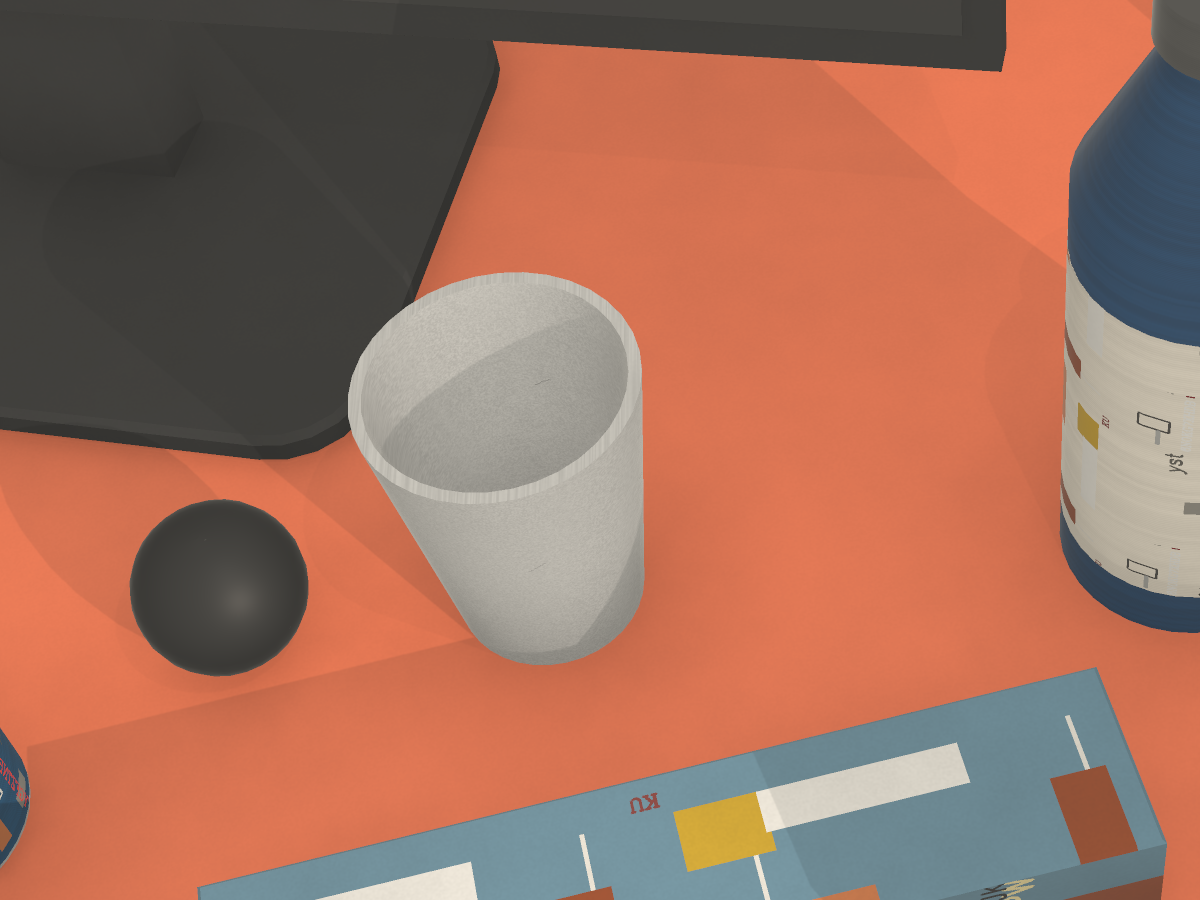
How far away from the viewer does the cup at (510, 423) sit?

0.539 meters

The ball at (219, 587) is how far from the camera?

0.519 meters

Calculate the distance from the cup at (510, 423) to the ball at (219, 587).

0.080 meters

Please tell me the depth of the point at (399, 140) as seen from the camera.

0.645 meters

